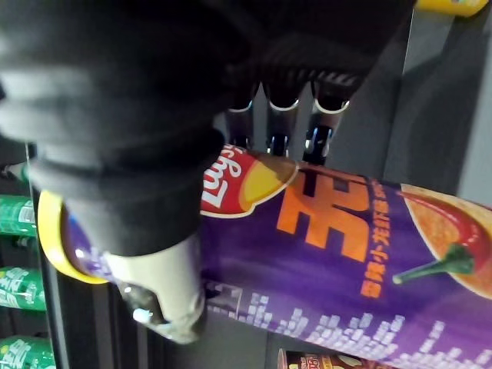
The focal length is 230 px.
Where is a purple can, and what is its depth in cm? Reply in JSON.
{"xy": [345, 254], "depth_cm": 9.2}
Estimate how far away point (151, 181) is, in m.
0.05
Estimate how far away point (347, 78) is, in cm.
8.2
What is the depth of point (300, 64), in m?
0.07
